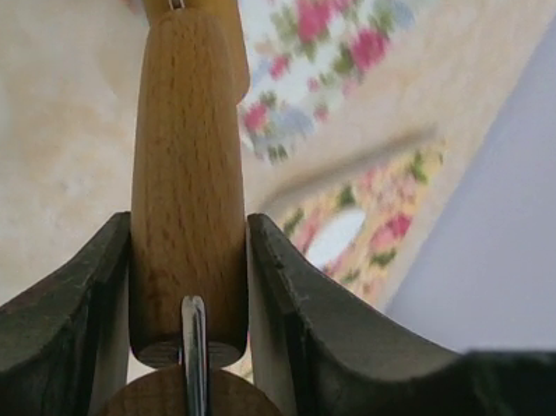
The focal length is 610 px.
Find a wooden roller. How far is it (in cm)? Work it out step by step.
Pixel: (189, 200)
Edge pixels: (133, 187), (242, 187)
Apparent span = 242 - 133 = 109 px
Actual span ~ 2.4 cm
Depth = focal length * actual span / apparent span = 610 * 2.4 / 109 = 13.4 cm
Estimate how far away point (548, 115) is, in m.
0.566
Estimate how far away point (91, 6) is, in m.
0.231
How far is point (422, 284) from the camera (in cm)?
70.2
